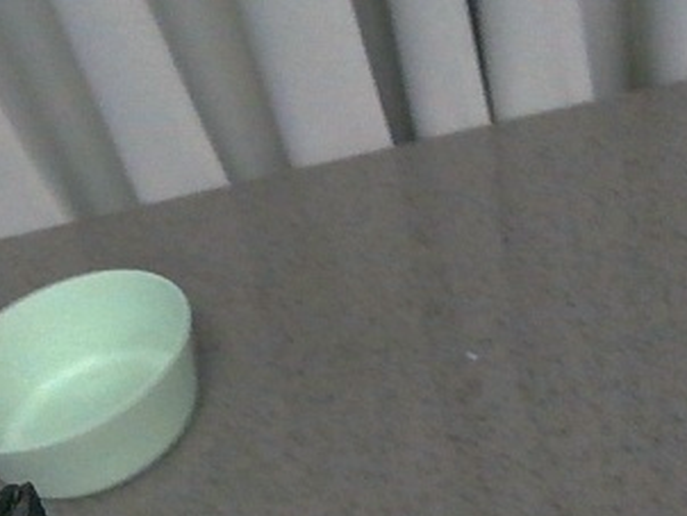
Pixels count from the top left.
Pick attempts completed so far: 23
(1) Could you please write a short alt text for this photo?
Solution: An empty pale green bowl sits on a brownish-grey surface in front of pale vertical folds.
(2) What distance is there between the green bowl at 64,383 and the spot at pixel 588,30 (inches)?
Solution: About 15.0 in apart.
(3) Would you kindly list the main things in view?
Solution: Green bowl, brownish-grey surface, pale pleated backdrop
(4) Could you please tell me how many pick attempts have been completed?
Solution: 23 pick attempts
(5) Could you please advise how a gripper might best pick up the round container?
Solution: Gently pinch its rim
(6) Estimate how far from the lens the green bowl at 64,383 is. (in inches)
Solution: The depth is 18.1 in.
